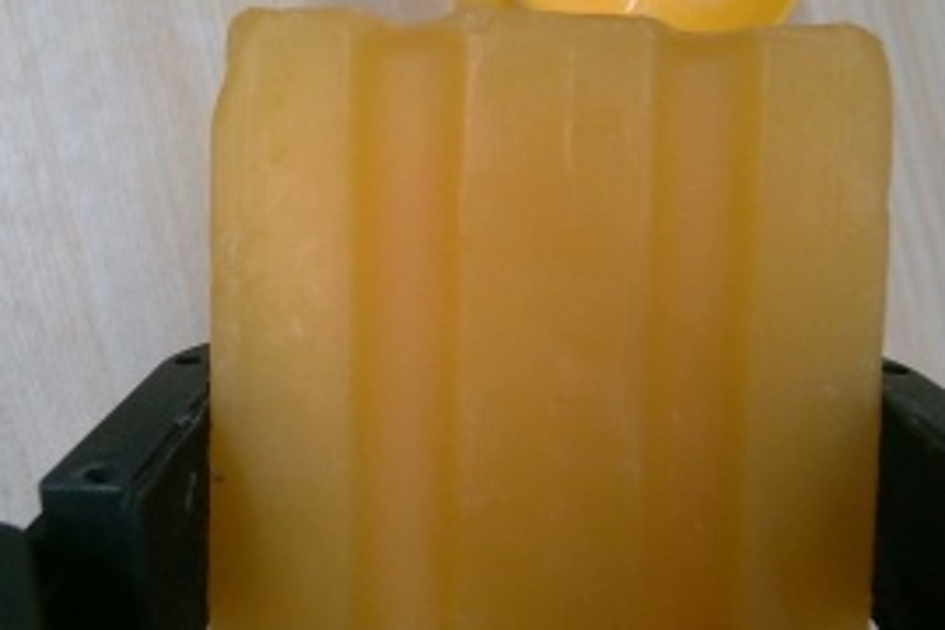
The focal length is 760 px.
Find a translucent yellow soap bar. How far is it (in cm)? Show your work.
Position in the image: (547, 222)
Opposite edges: (215, 378), (876, 378)
Size in pixels = 876 - 215 = 661 px
True size ~ 6.6 cm
Depth = focal length * true size / size in pixels = 760 * 6.6 / 661 = 7.6 cm
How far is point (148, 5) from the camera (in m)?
0.17
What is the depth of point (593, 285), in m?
0.07
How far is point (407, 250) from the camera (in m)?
0.07
